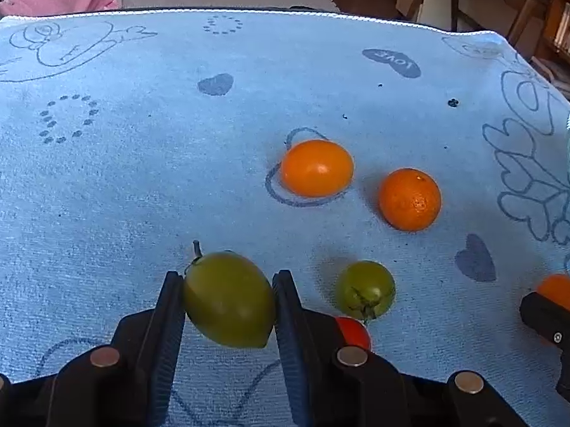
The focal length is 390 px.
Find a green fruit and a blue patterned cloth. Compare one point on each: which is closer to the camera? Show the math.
Green fruit: pixel (226, 295), depth ≈ 10.7 cm
Blue patterned cloth: pixel (26, 206), depth ≈ 21.9 cm
Comparison: 10.7 < 21.9
Closer to the camera: green fruit
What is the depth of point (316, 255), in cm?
20.9
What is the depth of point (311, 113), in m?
0.31
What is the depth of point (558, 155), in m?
0.29
